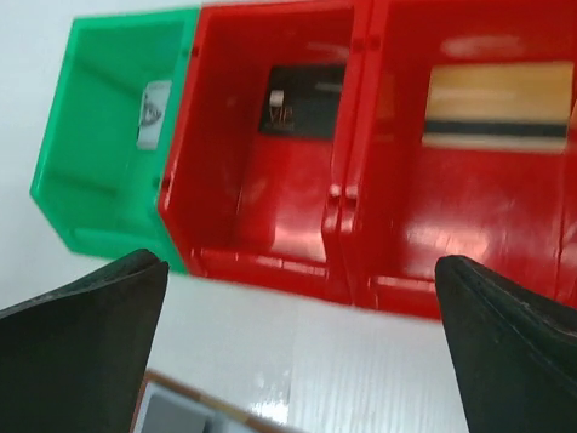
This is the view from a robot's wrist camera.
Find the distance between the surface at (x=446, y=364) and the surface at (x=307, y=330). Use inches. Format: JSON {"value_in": 3.6}
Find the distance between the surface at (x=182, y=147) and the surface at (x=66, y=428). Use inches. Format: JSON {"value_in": 8.8}
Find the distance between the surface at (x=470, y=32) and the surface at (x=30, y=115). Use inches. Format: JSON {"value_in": 16.8}
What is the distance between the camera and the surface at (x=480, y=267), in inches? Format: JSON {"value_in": 4.9}
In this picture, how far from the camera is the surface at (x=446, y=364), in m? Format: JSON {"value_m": 0.284}
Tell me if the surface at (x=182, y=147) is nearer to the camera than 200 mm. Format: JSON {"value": false}
